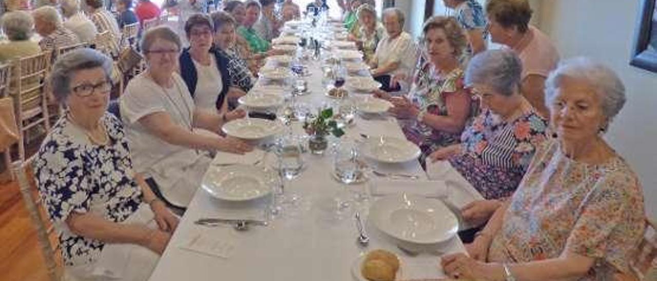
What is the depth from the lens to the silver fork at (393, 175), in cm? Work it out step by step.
Opposite edges: (372, 173), (420, 177)
Actual size parallel to the image plane: about 16.5 cm
Size in the image = sqrt((420 - 372)^2 + (177 - 173)^2) = 48 px
Focal length: about 550 px
Distance = focal length * actual size / size in the image = 550 * 16.5 / 48 = 189.1 cm
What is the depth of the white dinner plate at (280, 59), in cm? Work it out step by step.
Opposite edges: (266, 58), (291, 59)
Actual size parallel to the image plane: about 19.2 cm
Size in the image = sqrt((291 - 266)^2 + (59 - 58)^2) = 25 px
Distance = focal length * actual size / size in the image = 550 * 19.2 / 25 = 422.4 cm
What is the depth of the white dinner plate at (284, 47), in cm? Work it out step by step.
Opposite edges: (272, 46), (296, 49)
Actual size parallel to the image plane: about 20.8 cm
Size in the image = sqrt((296 - 272)^2 + (49 - 46)^2) = 24 px
Distance = focal length * actual size / size in the image = 550 * 20.8 / 24 = 476.7 cm
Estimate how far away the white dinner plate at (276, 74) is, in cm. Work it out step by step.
Opposite edges: (259, 75), (290, 72)
Actual size parallel to the image plane: about 19.7 cm
Size in the image = sqrt((290 - 259)^2 + (75 - 72)^2) = 31 px
Distance = focal length * actual size / size in the image = 550 * 19.7 / 31 = 349.5 cm
